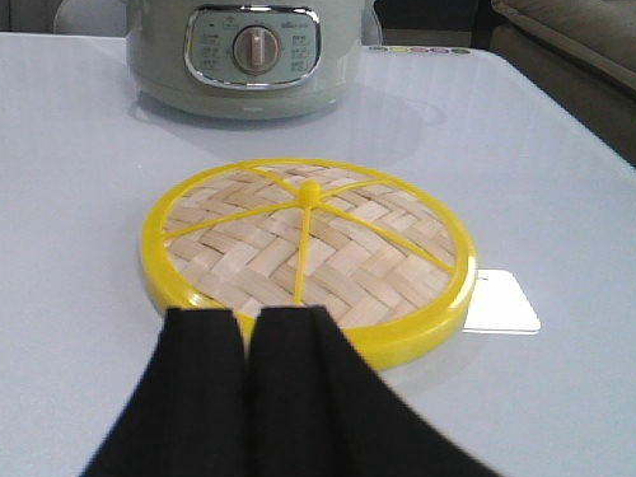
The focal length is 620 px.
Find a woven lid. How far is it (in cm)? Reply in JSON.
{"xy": [248, 237], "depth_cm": 39.0}
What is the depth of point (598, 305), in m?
0.399
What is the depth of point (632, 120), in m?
1.147
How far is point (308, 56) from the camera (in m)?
0.567
